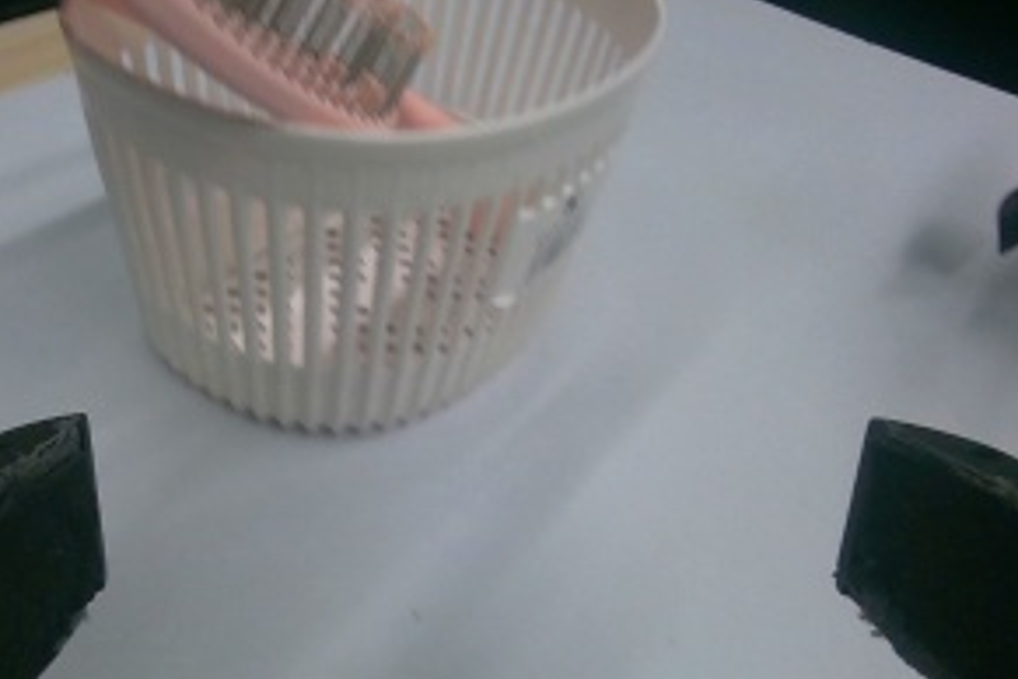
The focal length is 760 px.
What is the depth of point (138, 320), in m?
0.244
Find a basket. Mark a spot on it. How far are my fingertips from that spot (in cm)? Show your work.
Where the fingertips would meet: pixel (467, 442), depth: about 11.4 cm
Basket: pixel (348, 257), depth: about 16.6 cm
Ahead = object depth - fingertip depth = 16.6 - 11.4 = 5.2 cm
Right of the fingertips: about -2.1 cm
Down from the fingertips: about -3.7 cm
Total distance = sqrt(ahead^2 + right^2 + down^2) = sqrt(5.2^2 + (-2.1)^2 + (-3.7)^2) = 6.7 cm
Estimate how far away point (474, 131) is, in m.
0.150
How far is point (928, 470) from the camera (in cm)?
7.6
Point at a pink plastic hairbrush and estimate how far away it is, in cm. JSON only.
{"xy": [313, 43], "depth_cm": 15.8}
